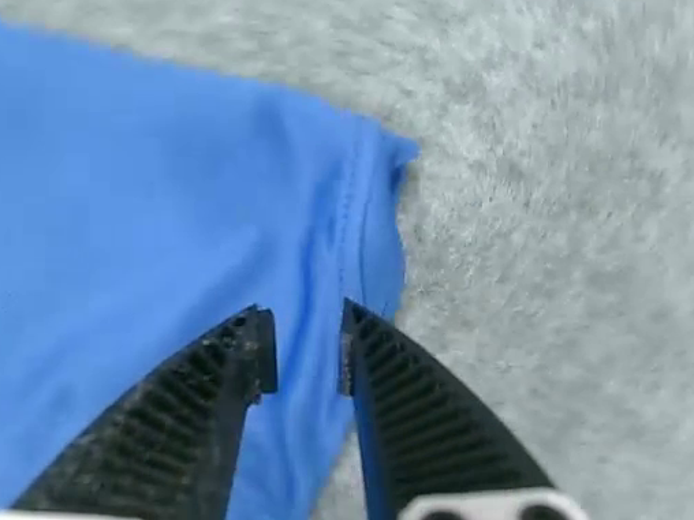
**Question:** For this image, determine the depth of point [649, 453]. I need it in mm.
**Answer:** It's roughly 241 millimeters from the lens.

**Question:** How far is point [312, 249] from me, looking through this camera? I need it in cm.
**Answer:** Roughly 19.7 centimeters from the viewpoint.

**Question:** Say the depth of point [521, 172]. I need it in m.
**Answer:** Maybe 0.213 meters.

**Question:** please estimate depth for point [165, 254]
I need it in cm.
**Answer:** Looks like 19.1 centimeters.

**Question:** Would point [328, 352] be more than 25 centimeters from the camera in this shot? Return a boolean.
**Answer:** false

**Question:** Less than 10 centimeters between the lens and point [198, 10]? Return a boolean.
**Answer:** false

